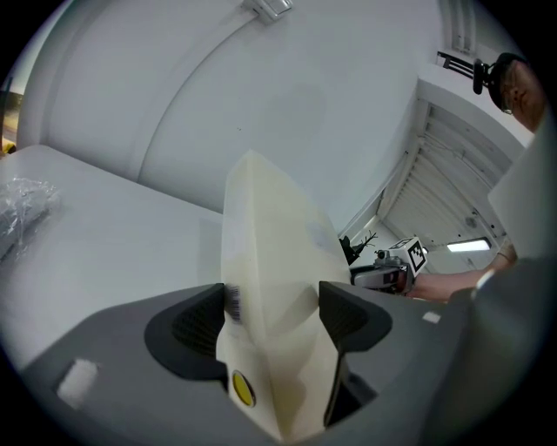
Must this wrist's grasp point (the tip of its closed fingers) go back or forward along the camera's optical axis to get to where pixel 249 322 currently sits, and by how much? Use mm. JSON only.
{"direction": "back", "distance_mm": 48}

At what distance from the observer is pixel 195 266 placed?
17.3 centimetres

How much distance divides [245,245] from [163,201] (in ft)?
0.83

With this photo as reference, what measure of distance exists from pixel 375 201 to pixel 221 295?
3775 millimetres

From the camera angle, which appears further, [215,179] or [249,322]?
[215,179]

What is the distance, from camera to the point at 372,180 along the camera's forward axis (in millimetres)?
1143

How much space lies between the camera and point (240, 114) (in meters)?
0.26

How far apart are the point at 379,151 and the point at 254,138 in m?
1.04

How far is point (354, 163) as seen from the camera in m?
0.70

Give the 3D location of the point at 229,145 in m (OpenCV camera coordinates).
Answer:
(-0.126, -0.199, 0.302)

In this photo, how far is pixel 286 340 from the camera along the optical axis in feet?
0.21

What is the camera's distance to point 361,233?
4.04m

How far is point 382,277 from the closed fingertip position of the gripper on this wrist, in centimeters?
20.7

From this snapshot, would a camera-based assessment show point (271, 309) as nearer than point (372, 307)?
No

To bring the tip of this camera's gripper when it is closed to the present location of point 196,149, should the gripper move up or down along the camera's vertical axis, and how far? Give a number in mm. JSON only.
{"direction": "up", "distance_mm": 227}

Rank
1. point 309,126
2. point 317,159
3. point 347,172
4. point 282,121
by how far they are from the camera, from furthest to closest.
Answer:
point 347,172, point 317,159, point 309,126, point 282,121

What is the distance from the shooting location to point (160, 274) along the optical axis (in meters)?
0.13

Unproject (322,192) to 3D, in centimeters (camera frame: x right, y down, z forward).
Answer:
(24.9, -16.5, 70.4)

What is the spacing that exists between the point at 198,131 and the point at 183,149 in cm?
5.6

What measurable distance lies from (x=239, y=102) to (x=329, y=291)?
385mm

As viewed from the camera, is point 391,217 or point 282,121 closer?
point 282,121

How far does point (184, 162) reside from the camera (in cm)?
26.6

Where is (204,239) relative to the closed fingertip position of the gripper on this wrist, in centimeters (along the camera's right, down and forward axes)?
(-14.5, -2.0, 11.7)

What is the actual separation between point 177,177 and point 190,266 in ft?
0.80

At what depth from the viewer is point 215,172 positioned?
1.087 ft

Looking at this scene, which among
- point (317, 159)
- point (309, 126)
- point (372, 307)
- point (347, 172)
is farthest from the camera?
point (347, 172)

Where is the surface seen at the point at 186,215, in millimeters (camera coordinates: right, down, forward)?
(-187, -12, 238)
